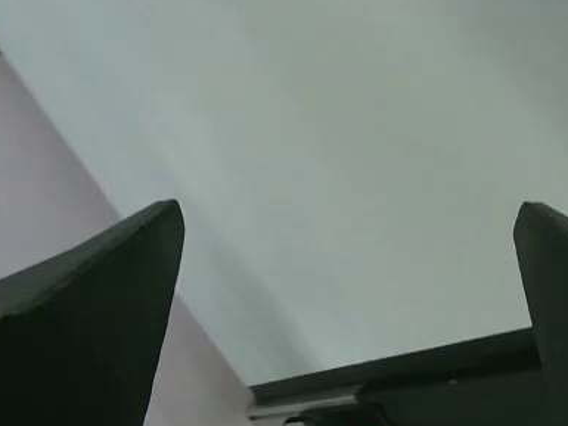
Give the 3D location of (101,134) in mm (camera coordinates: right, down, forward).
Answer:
(-228, -100, 760)

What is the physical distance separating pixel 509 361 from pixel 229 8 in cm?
34.4

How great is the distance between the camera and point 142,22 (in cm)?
58.0

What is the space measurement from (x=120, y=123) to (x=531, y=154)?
510mm

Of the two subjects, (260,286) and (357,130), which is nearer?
(357,130)

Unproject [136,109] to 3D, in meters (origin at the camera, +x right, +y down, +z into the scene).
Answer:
(-0.162, -0.115, 0.664)

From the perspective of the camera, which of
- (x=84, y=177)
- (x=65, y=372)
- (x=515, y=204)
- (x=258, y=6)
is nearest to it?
(x=65, y=372)

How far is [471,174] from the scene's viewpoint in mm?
364

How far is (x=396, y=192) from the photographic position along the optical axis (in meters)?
0.42

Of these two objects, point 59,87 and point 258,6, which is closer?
point 258,6

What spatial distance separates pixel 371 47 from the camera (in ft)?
1.25

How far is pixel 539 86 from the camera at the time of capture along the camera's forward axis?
0.31 meters

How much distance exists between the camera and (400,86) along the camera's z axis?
1.238 feet

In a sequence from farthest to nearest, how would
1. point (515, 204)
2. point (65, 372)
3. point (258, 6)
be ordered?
point (258, 6) > point (515, 204) > point (65, 372)

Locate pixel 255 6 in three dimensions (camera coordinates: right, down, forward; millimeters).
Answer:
(-21, -159, 449)

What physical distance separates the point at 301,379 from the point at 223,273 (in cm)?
14.7

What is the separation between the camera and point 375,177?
429mm

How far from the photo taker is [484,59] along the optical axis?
0.33 meters

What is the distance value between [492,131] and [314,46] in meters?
0.15

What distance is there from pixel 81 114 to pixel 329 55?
0.47 m

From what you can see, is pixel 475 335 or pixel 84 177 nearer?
pixel 475 335

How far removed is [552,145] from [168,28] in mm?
371

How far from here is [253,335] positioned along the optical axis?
0.69 metres
